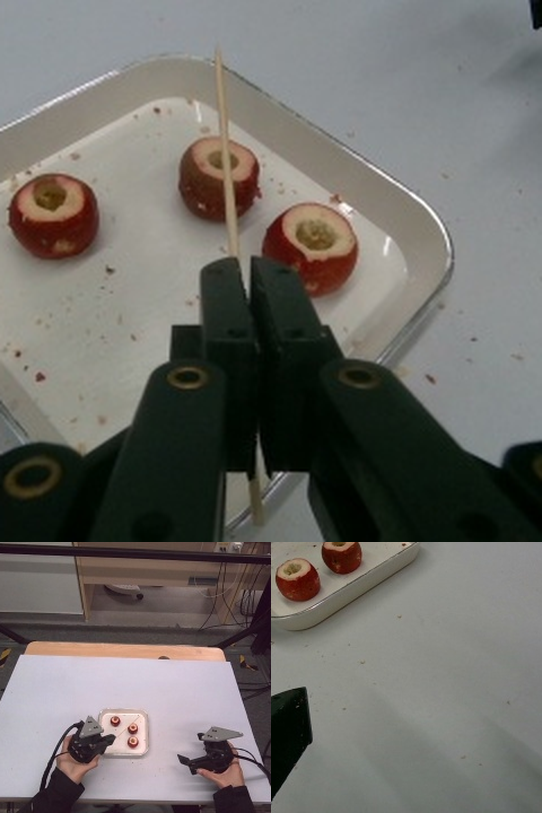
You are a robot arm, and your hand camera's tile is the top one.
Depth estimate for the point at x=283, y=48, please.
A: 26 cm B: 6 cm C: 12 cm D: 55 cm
A
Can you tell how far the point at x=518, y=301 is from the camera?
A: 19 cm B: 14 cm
A
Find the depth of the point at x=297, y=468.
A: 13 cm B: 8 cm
B
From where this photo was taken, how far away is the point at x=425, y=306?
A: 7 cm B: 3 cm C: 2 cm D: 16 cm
D
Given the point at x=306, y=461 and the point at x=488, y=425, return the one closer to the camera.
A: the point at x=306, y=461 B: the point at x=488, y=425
A
